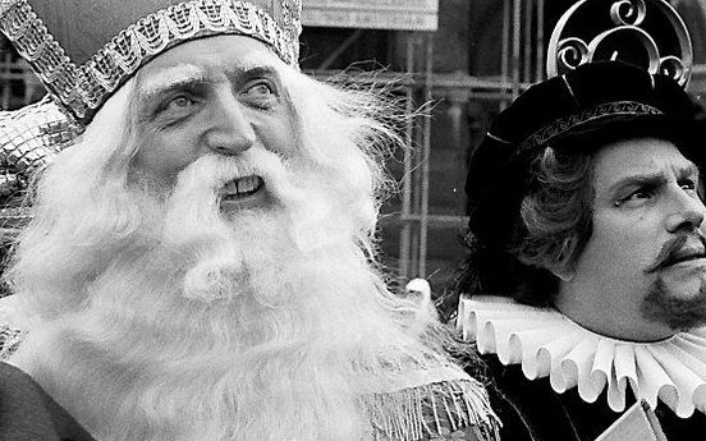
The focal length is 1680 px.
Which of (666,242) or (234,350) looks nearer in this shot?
(234,350)

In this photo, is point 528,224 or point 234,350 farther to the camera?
point 528,224

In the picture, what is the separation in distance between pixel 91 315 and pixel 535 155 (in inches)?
48.2

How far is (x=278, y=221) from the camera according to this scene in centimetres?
256

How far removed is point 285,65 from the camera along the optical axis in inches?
107

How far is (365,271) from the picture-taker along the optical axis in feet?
8.83

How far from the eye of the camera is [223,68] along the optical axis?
2605 mm

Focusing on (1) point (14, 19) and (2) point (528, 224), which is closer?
(1) point (14, 19)

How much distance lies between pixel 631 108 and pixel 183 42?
1.08 meters

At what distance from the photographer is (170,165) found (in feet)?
8.42

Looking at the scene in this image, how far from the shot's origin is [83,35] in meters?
2.74

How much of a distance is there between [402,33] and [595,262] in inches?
400

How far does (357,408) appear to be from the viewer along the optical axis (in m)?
2.62

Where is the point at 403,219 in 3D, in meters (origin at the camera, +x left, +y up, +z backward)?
(-0.37, 0.01, -12.49)

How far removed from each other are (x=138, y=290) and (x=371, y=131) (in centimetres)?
54

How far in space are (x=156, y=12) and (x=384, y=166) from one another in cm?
67

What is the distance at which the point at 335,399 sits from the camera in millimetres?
2569

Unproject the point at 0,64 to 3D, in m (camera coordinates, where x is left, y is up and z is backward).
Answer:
(2.68, 1.19, -12.60)

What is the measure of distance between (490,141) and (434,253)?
9.57m

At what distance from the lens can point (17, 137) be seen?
4115 mm

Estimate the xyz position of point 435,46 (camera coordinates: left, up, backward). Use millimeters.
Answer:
(-664, 1401, -13535)
